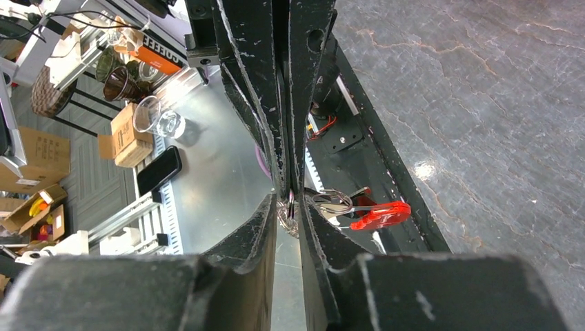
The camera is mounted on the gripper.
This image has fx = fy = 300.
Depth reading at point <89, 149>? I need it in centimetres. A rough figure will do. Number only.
240
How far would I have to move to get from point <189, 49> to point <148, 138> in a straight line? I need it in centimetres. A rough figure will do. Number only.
68
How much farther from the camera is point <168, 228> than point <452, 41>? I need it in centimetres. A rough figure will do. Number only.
19
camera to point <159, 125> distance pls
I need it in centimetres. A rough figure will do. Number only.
71
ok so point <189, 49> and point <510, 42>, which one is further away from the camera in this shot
point <510, 42>
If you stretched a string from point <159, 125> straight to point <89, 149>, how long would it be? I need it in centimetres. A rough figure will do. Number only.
215
